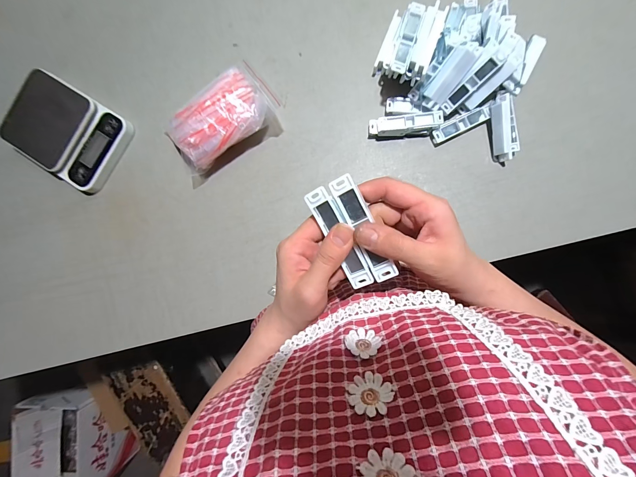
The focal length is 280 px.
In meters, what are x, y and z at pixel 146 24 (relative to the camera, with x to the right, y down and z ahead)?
(-0.316, -0.396, 0.520)

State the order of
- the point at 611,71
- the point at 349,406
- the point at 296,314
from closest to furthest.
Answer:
the point at 349,406
the point at 296,314
the point at 611,71

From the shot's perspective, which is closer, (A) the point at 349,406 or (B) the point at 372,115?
(A) the point at 349,406

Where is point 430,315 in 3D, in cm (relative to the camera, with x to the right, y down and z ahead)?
(8.3, 5.6, 20.6)

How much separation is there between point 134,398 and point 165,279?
0.538m

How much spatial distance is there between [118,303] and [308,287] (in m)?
0.434

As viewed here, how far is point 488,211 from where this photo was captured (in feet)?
1.427

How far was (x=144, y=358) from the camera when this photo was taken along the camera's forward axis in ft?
2.708

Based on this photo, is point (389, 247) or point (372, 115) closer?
point (389, 247)

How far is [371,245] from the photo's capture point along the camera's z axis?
228 mm

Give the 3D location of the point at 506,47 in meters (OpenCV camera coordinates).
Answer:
(0.265, -0.269, 0.396)

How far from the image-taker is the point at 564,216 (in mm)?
423

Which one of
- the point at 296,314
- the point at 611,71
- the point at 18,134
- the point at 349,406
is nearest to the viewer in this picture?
the point at 349,406

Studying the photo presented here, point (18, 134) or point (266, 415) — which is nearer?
point (266, 415)

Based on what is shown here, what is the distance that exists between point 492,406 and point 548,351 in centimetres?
5.2

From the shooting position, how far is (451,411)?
0.151 meters

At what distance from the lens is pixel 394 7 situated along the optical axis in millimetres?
461

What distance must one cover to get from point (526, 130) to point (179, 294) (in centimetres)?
61.4

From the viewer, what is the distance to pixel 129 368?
808mm

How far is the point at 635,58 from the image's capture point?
0.421 m

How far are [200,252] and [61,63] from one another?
17.77 inches

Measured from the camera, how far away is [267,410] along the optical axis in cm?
18.0

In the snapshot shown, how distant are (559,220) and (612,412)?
14.92 inches
